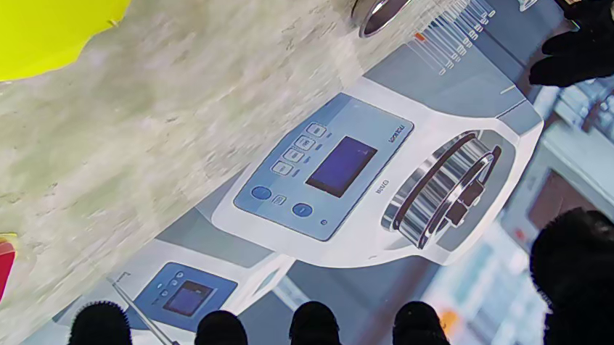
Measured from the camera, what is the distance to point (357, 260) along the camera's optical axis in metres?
0.624

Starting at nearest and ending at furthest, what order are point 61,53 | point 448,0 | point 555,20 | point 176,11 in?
point 61,53 < point 176,11 < point 448,0 < point 555,20

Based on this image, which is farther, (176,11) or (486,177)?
(486,177)

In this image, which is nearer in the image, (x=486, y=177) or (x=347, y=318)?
(x=347, y=318)

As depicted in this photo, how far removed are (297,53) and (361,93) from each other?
0.426m

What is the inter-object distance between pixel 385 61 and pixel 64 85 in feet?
2.467

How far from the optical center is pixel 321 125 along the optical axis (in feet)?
2.381

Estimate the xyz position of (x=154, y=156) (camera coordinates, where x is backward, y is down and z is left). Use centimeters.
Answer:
(-31.8, -1.2, 12.0)

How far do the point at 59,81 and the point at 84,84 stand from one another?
1.4 centimetres

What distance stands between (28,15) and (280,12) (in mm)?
182

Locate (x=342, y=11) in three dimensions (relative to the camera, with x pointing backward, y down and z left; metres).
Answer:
(-0.387, -0.152, -0.034)

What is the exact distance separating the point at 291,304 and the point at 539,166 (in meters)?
0.644

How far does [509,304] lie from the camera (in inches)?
26.46

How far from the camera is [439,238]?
68.7cm

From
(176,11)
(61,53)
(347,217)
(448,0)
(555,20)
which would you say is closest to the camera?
(61,53)

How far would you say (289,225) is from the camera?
62.1 cm

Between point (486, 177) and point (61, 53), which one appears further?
point (486, 177)

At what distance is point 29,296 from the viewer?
348mm

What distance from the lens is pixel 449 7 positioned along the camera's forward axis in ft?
3.337

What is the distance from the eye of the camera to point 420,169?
74.6cm

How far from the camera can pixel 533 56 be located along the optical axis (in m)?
1.037

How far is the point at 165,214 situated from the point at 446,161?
540 millimetres

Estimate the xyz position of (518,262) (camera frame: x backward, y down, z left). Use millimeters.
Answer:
(-719, 169, -396)
